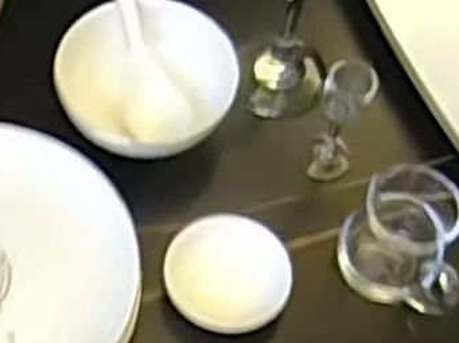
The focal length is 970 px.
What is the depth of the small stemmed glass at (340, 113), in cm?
60.8
